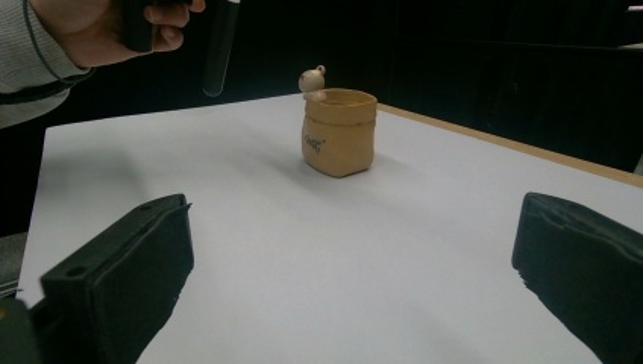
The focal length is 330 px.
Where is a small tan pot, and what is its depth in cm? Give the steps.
Pixel: (338, 131)
Edge pixels: (304, 122), (375, 122)
Size in pixels = 375 - 304 = 71 px
Physical size: about 7.4 cm
Distance = focal length * physical size / size in pixels = 330 * 7.4 / 71 = 34.4 cm
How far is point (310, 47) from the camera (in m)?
1.03
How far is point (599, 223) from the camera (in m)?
0.07
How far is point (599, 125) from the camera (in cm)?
117.0
